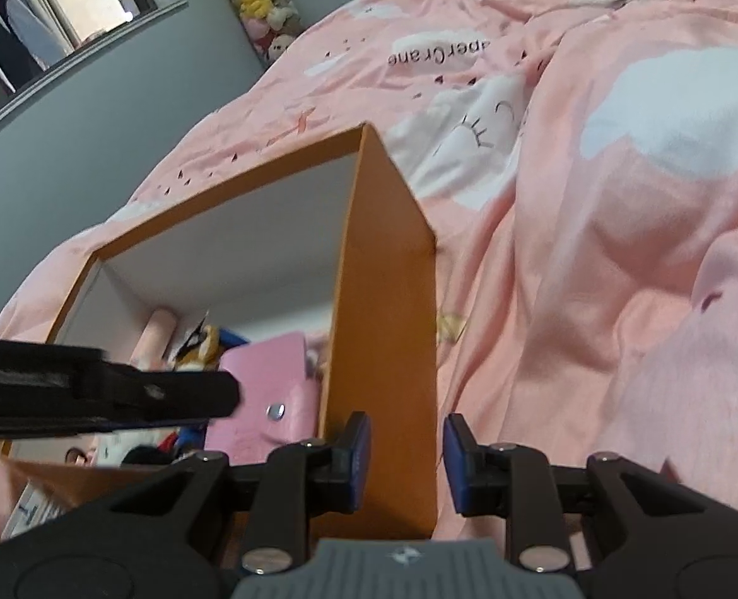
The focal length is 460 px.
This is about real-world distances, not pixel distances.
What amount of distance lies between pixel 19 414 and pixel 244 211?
275 mm

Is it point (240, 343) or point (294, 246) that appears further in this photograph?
point (294, 246)

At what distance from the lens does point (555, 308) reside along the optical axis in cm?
20.2

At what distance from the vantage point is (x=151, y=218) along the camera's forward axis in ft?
1.190

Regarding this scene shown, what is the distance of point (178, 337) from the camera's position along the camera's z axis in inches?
17.53

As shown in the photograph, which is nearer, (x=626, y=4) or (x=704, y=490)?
(x=704, y=490)

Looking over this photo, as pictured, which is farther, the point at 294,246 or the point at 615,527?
the point at 294,246

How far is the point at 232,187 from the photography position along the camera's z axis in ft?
1.096

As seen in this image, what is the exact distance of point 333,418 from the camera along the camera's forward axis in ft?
0.542

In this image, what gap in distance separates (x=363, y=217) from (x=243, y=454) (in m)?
0.142

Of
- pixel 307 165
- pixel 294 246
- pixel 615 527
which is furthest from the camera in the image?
pixel 294 246

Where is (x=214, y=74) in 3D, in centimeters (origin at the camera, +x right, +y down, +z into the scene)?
(-72.3, -102.8, 191.8)

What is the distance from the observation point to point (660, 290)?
18.5cm

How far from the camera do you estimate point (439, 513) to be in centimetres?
22.4

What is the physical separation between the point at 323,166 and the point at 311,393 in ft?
0.500

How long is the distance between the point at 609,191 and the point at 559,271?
0.044 meters

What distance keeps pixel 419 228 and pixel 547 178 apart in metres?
0.094

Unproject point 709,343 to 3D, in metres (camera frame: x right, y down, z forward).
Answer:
(0.103, 0.013, 0.116)

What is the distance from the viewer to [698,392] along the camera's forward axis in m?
0.107

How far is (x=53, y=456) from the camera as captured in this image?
0.312m

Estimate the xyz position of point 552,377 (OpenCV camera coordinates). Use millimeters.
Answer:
(84, 36, 204)

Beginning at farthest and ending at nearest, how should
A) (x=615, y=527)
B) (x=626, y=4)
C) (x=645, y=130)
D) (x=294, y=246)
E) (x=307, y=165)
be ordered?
1. (x=626, y=4)
2. (x=294, y=246)
3. (x=307, y=165)
4. (x=645, y=130)
5. (x=615, y=527)

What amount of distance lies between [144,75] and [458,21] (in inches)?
58.59
